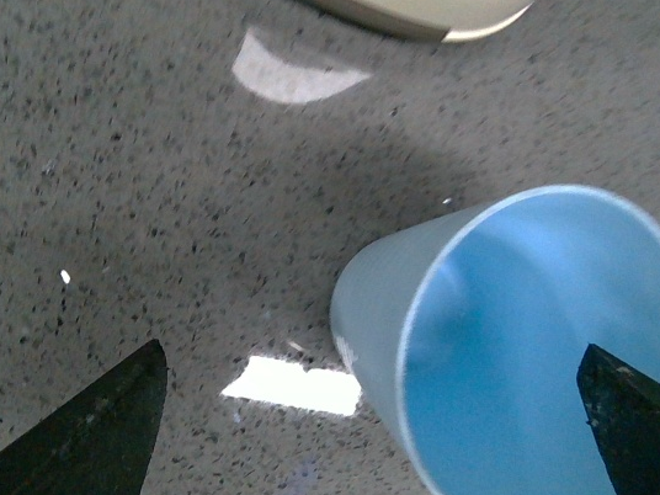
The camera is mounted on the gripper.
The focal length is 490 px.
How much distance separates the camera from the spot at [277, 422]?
16.8 cm
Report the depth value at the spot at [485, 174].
19.5 cm
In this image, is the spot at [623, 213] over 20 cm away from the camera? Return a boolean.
false
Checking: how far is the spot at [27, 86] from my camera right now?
14.5 cm
